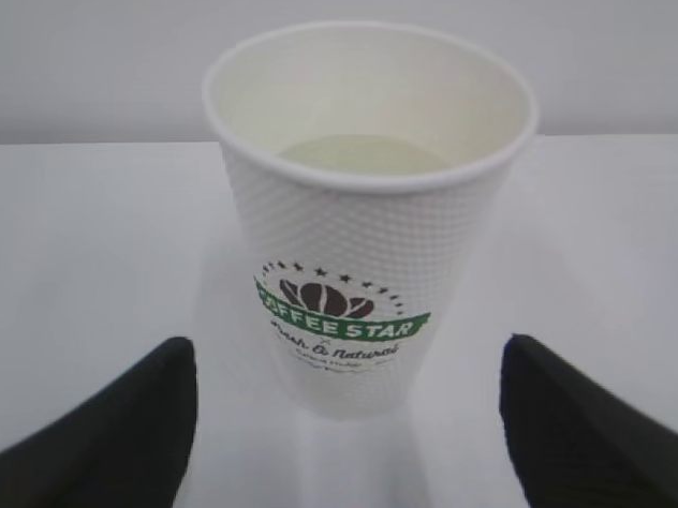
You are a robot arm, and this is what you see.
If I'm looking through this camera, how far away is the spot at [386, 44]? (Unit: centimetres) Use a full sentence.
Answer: The distance from the camera to the spot at [386, 44] is 16.7 centimetres.
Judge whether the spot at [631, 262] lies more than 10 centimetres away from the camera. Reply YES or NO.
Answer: YES
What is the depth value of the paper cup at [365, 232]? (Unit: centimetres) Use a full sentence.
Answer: The paper cup at [365, 232] is at a depth of 11.3 centimetres.
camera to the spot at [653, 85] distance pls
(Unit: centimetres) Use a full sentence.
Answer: The z-distance from the camera to the spot at [653, 85] is 35.8 centimetres.
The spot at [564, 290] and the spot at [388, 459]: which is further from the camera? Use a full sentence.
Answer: Of the spot at [564, 290] and the spot at [388, 459], the more remote from the camera is the spot at [564, 290].
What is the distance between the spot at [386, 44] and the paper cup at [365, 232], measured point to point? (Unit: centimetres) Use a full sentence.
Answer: The distance from the spot at [386, 44] to the paper cup at [365, 232] is 8.3 centimetres.
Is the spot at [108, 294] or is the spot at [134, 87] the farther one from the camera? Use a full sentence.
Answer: Between the spot at [108, 294] and the spot at [134, 87], the more distant from the lens is the spot at [134, 87].
